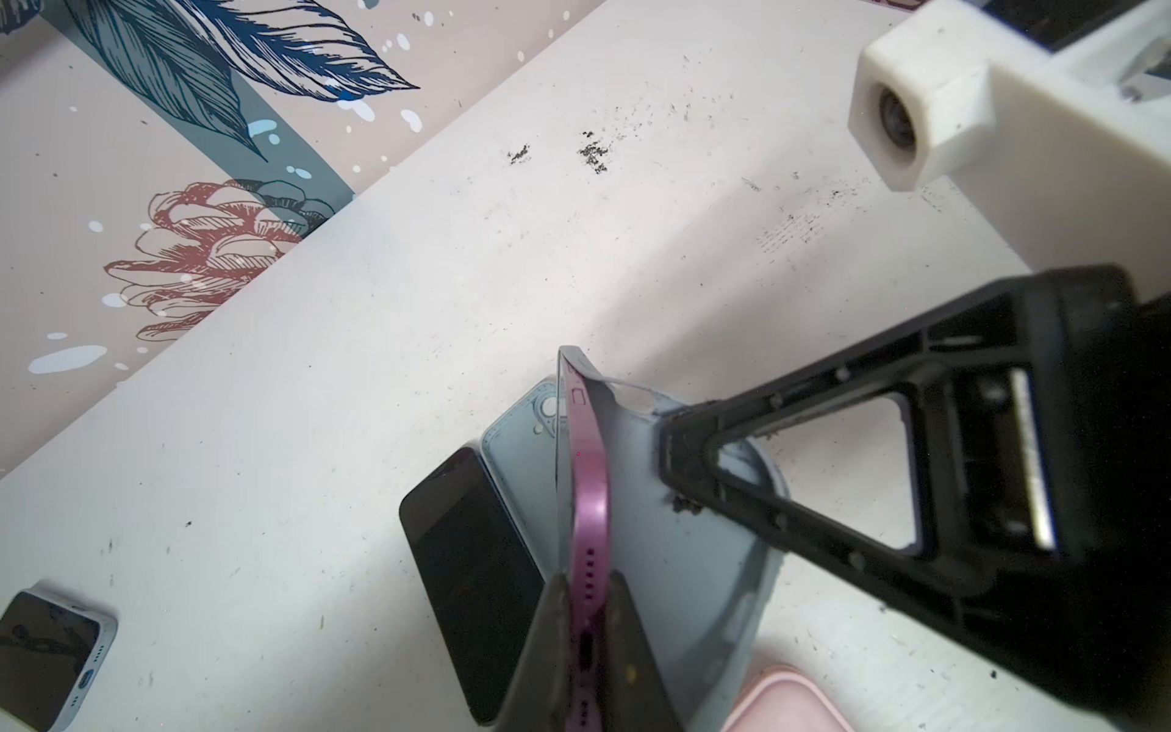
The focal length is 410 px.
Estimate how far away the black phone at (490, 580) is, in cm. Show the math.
Real size ~ 7.5 cm
Edges: (430, 602), (535, 564)
Size in pixels = sqrt((535 - 430)**2 + (602 - 564)**2) = 112 px
Distance = focal length * real size / size in pixels = 410 * 7.5 / 112 = 27.5 cm
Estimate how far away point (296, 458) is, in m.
0.368
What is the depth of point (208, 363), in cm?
47.1
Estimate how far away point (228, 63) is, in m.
0.411
